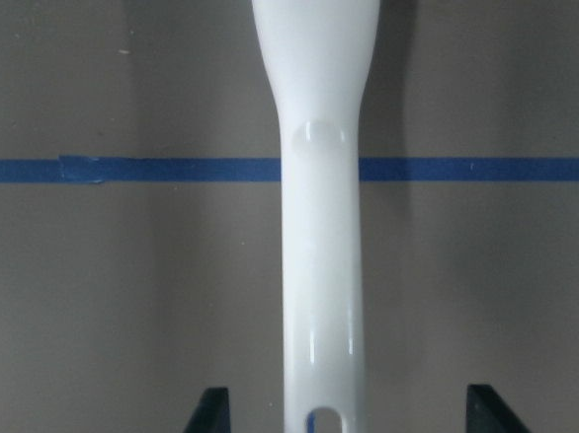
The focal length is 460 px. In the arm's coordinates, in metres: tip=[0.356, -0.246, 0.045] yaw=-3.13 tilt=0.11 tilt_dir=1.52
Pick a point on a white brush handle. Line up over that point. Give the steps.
White brush handle: at (315, 41)
Going straight down, the gripper lands at: (347, 405)
Offset right in the image ≈ -0.010 m
Offset up in the image ≈ 0.120 m
Image right, in the arm's axes = (cos(yaw), sin(yaw)) = (cos(-3.13), sin(-3.13)) = (-1.000, -0.012)
Image up, in the arm's axes = (-sin(yaw), cos(yaw)) = (0.012, -1.000)
Move = offset right × image right + offset up × image up = -0.010 × (-1.000, -0.012) + 0.120 × (0.012, -1.000) = (0.011, -0.120) m
New position = tip + move = (0.356, -0.246) + (0.011, -0.120) = (0.367, -0.366) m
Distance to move = √(0.011² + (-0.120)²) = 0.121 m
Lined up before the move (within 0.02 m)? 0.121 ≥ 0.02, so no
